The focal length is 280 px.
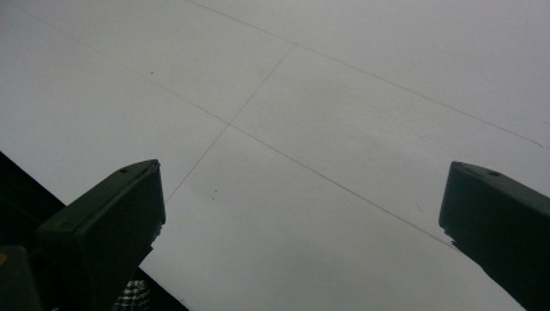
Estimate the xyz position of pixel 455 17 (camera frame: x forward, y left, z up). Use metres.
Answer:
(0.237, -0.154, 0.117)

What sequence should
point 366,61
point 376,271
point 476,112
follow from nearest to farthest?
1. point 376,271
2. point 476,112
3. point 366,61

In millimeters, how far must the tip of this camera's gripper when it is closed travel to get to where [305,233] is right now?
74

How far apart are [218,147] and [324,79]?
0.318 ft

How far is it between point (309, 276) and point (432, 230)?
79 millimetres

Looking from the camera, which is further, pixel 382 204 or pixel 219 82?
pixel 219 82

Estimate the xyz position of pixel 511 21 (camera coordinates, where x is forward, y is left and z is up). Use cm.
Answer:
(23.1, -19.5, 11.0)

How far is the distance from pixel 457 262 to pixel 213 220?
14.6 centimetres

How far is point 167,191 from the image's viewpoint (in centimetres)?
19.0

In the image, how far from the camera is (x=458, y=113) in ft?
0.652

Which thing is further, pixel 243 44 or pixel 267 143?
pixel 243 44

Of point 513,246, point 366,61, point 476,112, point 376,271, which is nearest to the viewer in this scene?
point 513,246

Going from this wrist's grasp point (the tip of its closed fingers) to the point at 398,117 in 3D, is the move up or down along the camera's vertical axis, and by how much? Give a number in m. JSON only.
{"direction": "up", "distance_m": 0.034}

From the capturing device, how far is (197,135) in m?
0.207

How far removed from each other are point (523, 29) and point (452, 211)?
0.233m

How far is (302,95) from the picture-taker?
21.5 centimetres

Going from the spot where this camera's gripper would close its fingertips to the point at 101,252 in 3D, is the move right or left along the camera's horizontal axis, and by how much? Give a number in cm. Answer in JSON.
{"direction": "left", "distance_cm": 4.7}

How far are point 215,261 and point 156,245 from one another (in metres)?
0.040

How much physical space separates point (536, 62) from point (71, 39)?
390 mm

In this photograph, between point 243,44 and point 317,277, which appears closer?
point 317,277

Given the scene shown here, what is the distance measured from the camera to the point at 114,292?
0.066 metres

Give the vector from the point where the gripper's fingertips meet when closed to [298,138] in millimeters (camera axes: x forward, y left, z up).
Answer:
(88, -8, 19)

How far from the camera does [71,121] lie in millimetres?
220

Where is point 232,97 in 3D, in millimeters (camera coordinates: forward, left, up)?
(219, 32, 45)

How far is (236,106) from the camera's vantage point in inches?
8.46

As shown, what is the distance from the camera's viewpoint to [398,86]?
21.2 centimetres

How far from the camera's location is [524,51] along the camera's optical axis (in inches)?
8.53
